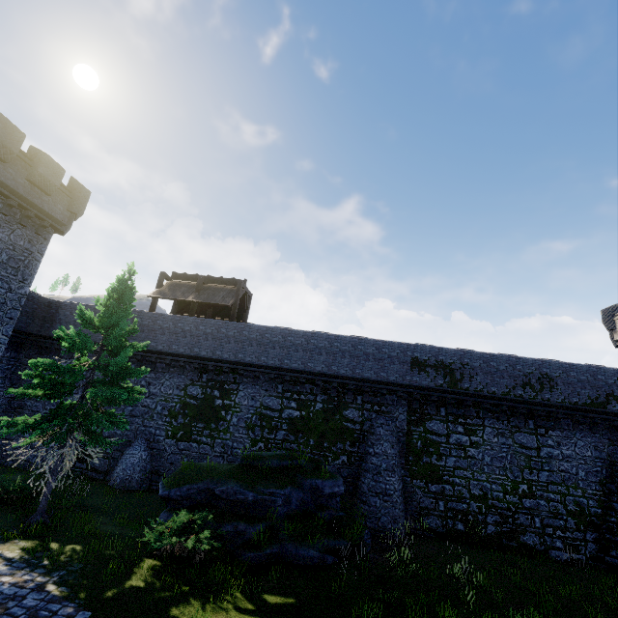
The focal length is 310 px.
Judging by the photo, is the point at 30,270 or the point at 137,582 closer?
the point at 137,582

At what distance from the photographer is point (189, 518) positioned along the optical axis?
11125mm

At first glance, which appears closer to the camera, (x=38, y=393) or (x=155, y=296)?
(x=38, y=393)

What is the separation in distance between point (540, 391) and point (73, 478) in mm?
26929

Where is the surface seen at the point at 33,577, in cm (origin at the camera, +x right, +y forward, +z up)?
(-768, 861, -749)

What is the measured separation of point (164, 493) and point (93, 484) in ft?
21.2

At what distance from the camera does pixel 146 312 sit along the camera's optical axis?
21.2m

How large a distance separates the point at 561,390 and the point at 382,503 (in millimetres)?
12304

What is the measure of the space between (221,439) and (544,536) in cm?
1847

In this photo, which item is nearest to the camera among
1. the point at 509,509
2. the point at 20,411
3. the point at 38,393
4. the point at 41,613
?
the point at 41,613

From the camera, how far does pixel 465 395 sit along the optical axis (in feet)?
60.2

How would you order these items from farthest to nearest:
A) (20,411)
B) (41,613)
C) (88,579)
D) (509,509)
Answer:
(20,411), (509,509), (88,579), (41,613)

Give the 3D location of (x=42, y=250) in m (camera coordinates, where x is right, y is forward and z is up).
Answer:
(-15.86, 18.42, 3.48)

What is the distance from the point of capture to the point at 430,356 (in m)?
19.1

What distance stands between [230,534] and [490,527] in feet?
46.3

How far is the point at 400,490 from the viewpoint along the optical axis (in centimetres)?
1656

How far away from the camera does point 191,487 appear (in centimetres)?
1309

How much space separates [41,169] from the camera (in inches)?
660

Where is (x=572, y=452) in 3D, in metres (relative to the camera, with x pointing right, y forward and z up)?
(14.89, 17.48, -8.11)

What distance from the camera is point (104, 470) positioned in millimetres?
18828

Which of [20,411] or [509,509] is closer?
[509,509]

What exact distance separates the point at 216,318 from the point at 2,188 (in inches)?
560

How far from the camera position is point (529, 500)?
16.9 metres
